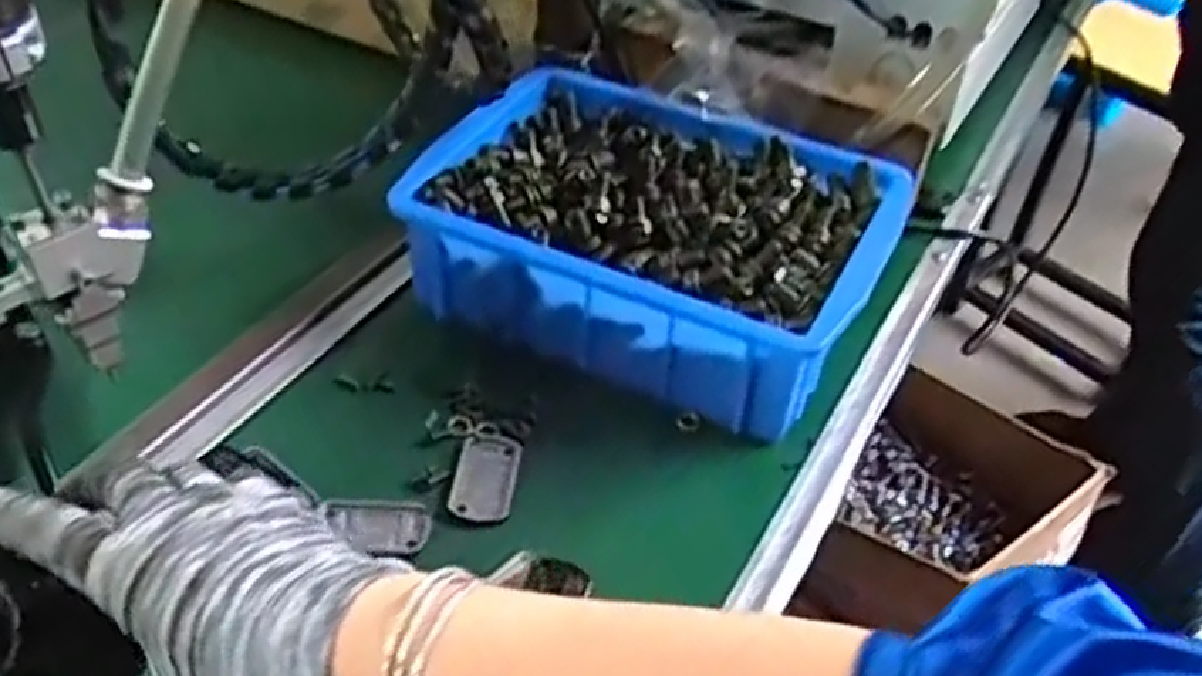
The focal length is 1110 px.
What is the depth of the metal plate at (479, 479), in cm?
53.3
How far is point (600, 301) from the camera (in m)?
0.59
